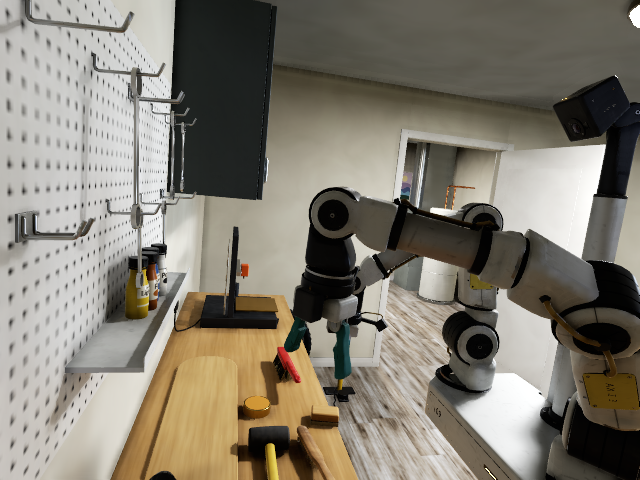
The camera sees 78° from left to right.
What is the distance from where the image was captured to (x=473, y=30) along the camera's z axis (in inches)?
79.82

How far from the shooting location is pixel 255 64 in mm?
1316

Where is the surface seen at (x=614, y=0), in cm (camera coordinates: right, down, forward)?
(120.6, -98.1, 160.7)

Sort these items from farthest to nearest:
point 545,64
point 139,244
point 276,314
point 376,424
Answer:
point 376,424 → point 545,64 → point 276,314 → point 139,244

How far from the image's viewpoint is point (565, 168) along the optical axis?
9.396ft

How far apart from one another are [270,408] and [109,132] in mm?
893

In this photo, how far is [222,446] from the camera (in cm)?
97.5

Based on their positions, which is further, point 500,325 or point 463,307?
point 463,307

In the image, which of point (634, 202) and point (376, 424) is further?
point (634, 202)

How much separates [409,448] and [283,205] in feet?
6.345

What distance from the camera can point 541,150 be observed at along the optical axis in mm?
3074

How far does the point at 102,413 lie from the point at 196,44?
1.094 m

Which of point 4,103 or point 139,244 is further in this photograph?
point 139,244

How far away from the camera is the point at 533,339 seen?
3045 mm

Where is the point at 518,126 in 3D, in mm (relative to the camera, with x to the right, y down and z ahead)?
(1762, -1007, 3484)

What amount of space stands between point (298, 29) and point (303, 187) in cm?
121.0

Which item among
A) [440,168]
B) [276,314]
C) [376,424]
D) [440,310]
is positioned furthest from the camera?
[440,168]

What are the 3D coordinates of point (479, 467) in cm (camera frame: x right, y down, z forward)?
(29.0, 41.4, 71.4)

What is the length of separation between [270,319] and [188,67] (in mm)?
1077

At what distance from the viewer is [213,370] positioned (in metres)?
1.347

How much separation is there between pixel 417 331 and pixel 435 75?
2864mm

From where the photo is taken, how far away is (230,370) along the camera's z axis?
1359 millimetres

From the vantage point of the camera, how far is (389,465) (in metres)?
2.293
